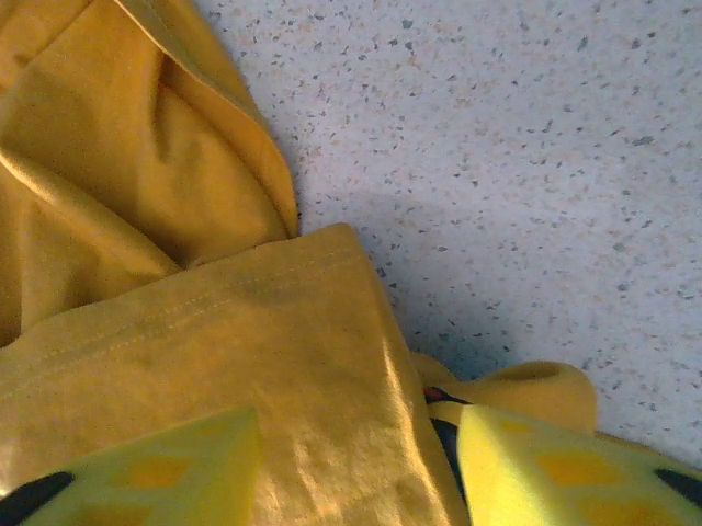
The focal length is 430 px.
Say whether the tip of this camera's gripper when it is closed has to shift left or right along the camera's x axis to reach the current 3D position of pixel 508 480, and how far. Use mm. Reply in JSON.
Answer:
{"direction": "right", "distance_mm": 23}

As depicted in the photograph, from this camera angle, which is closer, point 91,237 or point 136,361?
point 136,361

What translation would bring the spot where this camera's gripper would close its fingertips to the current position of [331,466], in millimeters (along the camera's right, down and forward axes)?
(-8, 27, 38)

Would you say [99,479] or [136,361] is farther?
[136,361]

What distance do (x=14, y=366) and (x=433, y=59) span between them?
201 mm

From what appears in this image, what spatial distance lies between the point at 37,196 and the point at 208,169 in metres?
0.068

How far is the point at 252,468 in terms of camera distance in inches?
3.61

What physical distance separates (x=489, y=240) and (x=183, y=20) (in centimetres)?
16.0

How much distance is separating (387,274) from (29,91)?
169mm

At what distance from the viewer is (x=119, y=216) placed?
0.582 ft

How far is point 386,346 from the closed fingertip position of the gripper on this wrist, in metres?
0.049

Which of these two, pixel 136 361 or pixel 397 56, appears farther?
pixel 397 56

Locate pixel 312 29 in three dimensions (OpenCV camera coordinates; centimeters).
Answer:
(-1.7, -10.2, 18.2)

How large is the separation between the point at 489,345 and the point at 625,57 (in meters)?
0.130

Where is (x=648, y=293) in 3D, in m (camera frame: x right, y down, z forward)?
(0.125, 0.011, 0.180)

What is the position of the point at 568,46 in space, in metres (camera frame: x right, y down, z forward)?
(0.088, -0.090, 0.173)

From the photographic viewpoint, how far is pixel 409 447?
4.95 inches

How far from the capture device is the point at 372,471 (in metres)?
0.128

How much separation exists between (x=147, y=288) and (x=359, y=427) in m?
0.095

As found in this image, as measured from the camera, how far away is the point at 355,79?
18.3 centimetres

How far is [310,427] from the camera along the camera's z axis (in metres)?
0.135

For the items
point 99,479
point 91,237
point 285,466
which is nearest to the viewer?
point 99,479

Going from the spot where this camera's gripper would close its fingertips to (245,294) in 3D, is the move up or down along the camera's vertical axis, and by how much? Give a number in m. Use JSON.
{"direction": "up", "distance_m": 0.025}

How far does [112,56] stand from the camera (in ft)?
0.586

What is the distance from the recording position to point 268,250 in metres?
0.166

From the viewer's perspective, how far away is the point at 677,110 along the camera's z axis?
17.1 centimetres

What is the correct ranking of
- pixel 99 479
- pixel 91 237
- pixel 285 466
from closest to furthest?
1. pixel 99 479
2. pixel 285 466
3. pixel 91 237
